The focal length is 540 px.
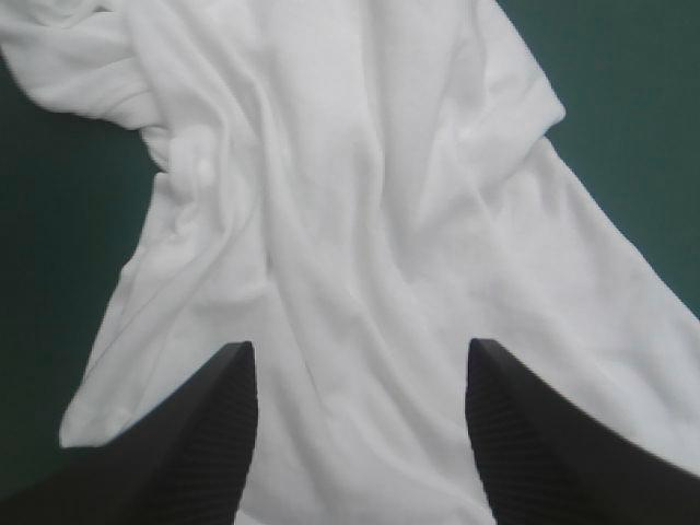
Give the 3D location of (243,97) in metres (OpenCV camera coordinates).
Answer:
(-0.051, -0.068, 0.263)

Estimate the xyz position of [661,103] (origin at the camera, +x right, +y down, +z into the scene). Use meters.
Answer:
(0.152, -0.065, 0.266)

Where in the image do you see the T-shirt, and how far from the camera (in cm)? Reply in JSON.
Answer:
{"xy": [362, 196], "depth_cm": 26.3}

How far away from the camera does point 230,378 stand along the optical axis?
10.1 centimetres

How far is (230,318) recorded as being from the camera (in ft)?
0.860

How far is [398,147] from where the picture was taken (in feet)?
0.863

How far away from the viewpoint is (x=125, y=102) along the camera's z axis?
0.262 meters

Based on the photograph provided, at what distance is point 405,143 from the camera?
263mm

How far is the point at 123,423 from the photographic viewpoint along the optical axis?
0.258 meters

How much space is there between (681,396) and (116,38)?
32.3 centimetres

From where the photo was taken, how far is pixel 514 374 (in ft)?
0.325

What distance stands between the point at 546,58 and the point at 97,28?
0.714 feet

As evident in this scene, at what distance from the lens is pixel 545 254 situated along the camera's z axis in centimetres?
26.4

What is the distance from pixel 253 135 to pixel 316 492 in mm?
176

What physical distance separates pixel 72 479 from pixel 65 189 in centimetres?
22.4
